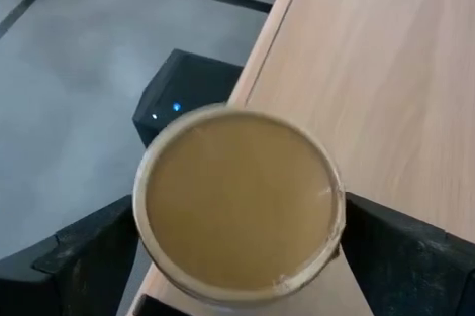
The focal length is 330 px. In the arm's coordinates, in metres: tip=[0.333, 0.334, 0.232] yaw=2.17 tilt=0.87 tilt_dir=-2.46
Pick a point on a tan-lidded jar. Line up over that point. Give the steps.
Tan-lidded jar: at (240, 192)
Going straight down, the gripper lands at: (239, 207)
Gap right in the image ≈ 0.000 m
Gap up in the image ≈ -0.001 m
Image right, in the arm's axes = (cos(yaw), sin(yaw)) = (cos(2.17), sin(2.17)) = (-0.564, 0.826)
Image up, in the arm's axes = (-sin(yaw), cos(yaw)) = (-0.826, -0.564)
Move = gap right · image right + gap up · image up = 0.000 · (-0.564, 0.826) + (-0.001) · (-0.826, -0.564) = (0.001, 0.001) m
Goal = tip + move = (0.333, 0.334) + (0.001, 0.001) = (0.334, 0.335) m
Length of the move = √(0.001² + 0.001²) = 0.001 m
Lined up already (within 0.02 m)? 0.001 < 0.02, so yes
